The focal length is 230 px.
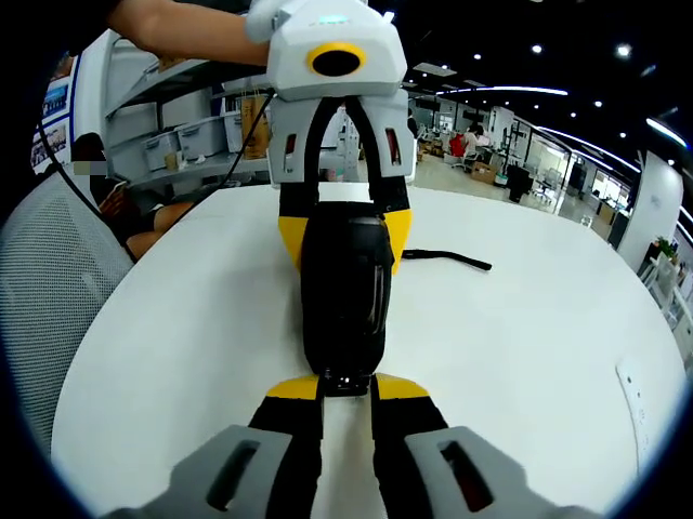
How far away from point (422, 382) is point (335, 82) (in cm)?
18.2

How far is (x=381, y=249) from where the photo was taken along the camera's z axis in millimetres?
99

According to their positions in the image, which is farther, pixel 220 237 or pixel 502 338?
pixel 220 237

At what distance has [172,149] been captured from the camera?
90.0cm

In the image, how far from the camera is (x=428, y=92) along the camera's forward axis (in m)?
4.252

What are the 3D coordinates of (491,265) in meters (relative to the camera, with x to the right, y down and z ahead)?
(0.153, -0.001, 0.215)

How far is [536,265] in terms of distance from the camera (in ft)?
0.772

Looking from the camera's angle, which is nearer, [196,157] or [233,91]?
[196,157]

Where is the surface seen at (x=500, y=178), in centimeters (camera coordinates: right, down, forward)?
(290.6, -169.0, 348.3)

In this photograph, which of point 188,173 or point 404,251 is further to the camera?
point 188,173

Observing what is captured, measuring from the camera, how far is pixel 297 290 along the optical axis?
186 mm

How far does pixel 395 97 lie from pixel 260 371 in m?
0.193

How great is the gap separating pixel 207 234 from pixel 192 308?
137 mm

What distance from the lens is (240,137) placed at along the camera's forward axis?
2.986 feet

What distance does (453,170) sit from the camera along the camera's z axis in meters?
4.088

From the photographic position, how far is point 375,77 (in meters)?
0.092

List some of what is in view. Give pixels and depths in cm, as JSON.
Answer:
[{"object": "case", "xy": [344, 285], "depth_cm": 9.8}]

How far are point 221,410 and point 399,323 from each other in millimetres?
135
